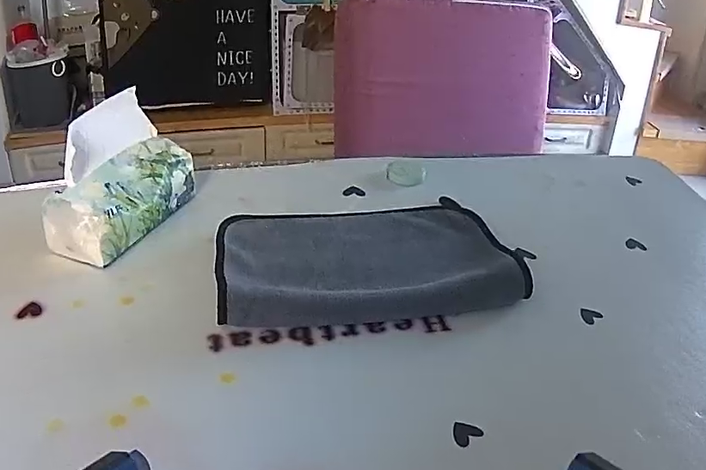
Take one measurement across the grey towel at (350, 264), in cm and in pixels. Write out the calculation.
Physical span ≈ 30.3 cm
Opposite edges: (216, 276), (519, 250)
Apparent span = √((519 − 216)² + (276 − 250)²) = 304 px
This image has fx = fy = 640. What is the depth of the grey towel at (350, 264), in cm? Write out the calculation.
Distance = focal length × physical span / apparent span = 640 × 30.3 / 304 = 63.8 cm
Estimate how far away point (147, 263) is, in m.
0.65
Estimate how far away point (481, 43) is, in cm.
198.8
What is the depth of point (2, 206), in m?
0.73
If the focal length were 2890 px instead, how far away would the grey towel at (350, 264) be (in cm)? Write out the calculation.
Distance = focal length × physical span / apparent span = 2890 × 30.3 / 304 = 288.0 cm
